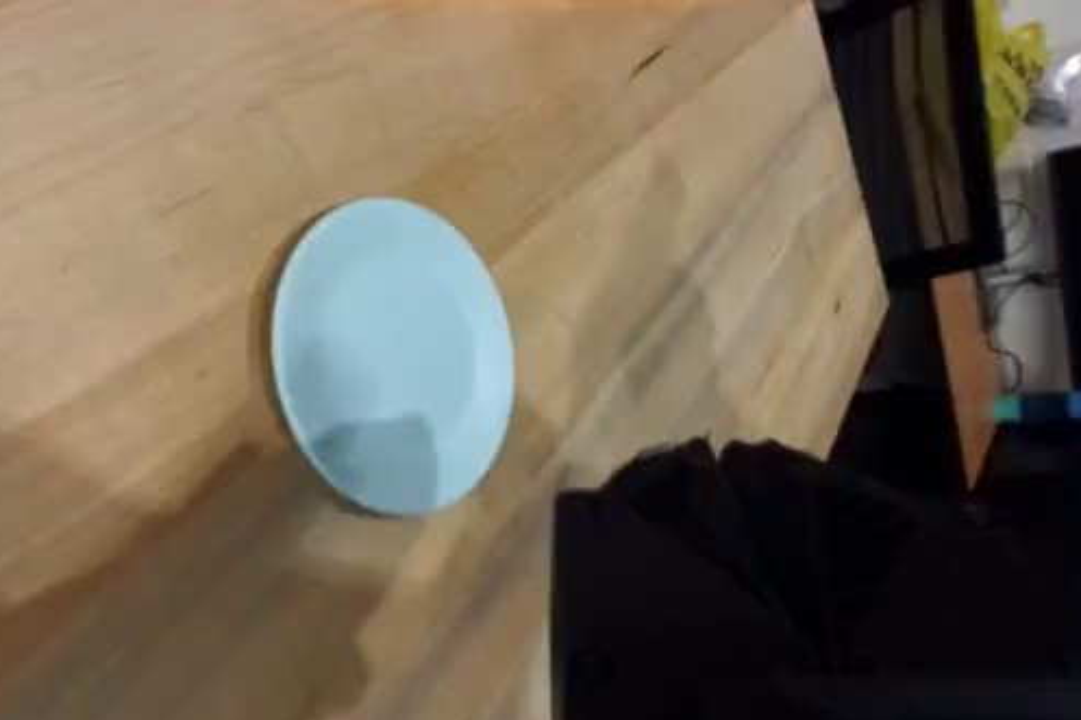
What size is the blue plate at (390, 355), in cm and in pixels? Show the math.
Actual size: about 11.3 cm
Edge pixels: (391, 201), (391, 514)
Apparent size = 514 - 201 = 313 px
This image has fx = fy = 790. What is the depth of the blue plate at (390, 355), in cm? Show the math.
Depth = focal length * actual size / apparent size = 790 * 11.3 / 313 = 28.5 cm
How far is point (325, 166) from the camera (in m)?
0.28
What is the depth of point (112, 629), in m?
0.21
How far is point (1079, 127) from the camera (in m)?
1.94
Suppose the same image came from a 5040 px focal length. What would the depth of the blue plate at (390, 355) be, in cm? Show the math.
Depth = focal length * actual size / apparent size = 5040 * 11.3 / 313 = 182.0 cm
